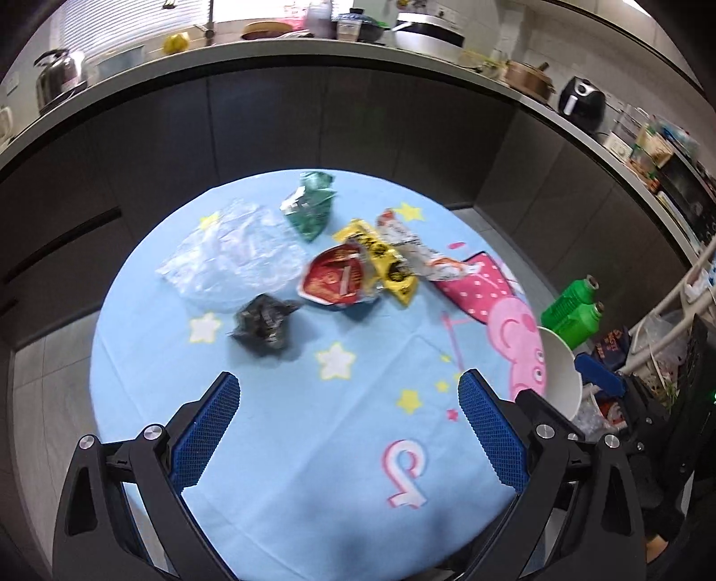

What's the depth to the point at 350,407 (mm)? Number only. 228
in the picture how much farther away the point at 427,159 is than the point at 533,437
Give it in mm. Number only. 986
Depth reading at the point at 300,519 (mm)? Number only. 163
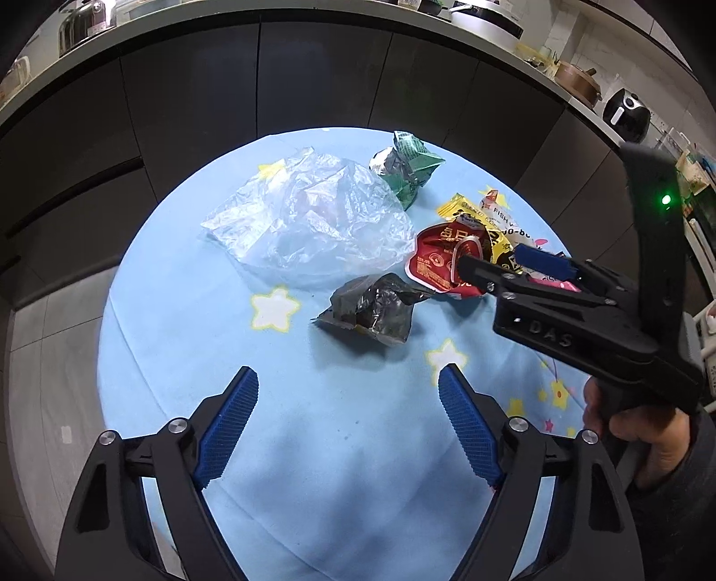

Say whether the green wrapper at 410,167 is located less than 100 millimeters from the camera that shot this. no
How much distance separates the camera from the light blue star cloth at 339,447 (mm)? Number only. 157
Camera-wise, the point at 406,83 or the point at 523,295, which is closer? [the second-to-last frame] point at 523,295
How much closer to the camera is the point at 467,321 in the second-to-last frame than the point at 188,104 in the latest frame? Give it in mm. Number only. 158
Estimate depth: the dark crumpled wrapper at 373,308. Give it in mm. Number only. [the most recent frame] 162
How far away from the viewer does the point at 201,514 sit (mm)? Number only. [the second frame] 41
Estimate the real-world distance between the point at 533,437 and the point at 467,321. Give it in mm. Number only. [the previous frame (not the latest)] 252
